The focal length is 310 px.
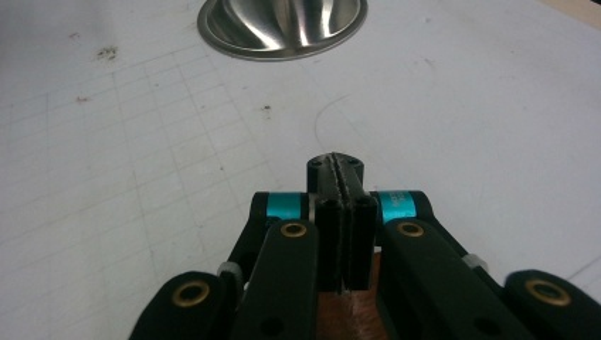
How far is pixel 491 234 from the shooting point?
14.1cm

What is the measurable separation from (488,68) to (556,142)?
68mm

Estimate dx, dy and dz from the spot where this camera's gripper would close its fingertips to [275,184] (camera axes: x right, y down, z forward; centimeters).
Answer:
(-2.2, 0.2, 5.3)

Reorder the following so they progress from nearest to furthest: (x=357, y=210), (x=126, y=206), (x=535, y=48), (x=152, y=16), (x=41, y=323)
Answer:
(x=357, y=210) → (x=41, y=323) → (x=126, y=206) → (x=535, y=48) → (x=152, y=16)

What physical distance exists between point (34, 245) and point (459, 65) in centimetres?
27.4

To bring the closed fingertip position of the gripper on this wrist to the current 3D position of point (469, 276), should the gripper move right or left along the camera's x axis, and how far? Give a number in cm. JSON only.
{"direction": "right", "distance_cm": 2.2}

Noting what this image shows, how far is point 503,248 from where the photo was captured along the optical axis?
137 millimetres

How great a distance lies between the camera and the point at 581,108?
0.594 ft

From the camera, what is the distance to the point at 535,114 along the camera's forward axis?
18.1 centimetres

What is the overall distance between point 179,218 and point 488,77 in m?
0.210

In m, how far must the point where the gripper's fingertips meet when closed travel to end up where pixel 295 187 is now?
0.052

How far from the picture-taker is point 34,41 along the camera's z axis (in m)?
0.271

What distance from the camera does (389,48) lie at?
0.748 ft

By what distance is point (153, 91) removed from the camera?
218mm

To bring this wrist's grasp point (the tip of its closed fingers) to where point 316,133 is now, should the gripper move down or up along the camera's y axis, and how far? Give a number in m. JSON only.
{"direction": "up", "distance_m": 0.028}

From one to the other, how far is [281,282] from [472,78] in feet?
0.675

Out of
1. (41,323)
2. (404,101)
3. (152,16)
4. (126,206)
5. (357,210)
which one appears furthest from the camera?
(152,16)

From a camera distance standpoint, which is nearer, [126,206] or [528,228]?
[528,228]

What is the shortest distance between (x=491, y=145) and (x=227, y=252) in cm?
15.2

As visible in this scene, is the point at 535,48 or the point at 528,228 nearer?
the point at 528,228

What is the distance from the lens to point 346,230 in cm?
7.6

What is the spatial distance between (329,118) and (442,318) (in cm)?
15.4

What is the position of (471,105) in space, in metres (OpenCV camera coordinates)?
(0.105, -0.039, 0.189)

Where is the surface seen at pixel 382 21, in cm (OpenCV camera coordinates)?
(6.6, -12.0, 24.9)

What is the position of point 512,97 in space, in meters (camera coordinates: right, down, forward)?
(0.132, -0.045, 0.190)

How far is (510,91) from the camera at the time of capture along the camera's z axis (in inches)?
7.62

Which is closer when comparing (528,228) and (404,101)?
(528,228)
